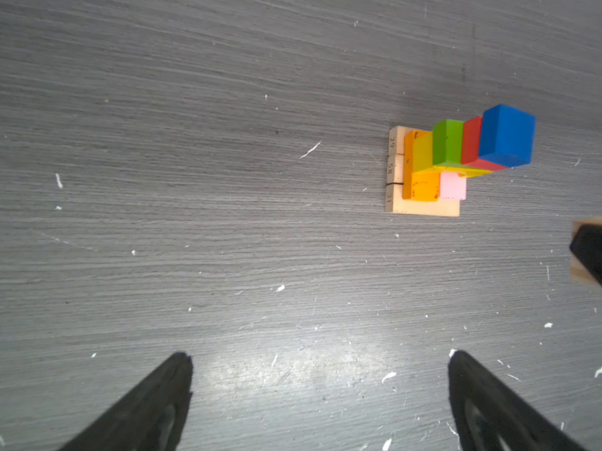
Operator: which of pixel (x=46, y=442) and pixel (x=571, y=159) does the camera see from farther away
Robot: Pixel (x=571, y=159)
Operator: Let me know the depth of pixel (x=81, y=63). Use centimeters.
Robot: 20.0 centimeters
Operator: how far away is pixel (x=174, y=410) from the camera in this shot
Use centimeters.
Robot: 9.1 centimeters
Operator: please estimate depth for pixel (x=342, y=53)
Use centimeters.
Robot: 24.3 centimeters
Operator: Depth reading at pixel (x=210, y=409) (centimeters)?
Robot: 22.3 centimeters
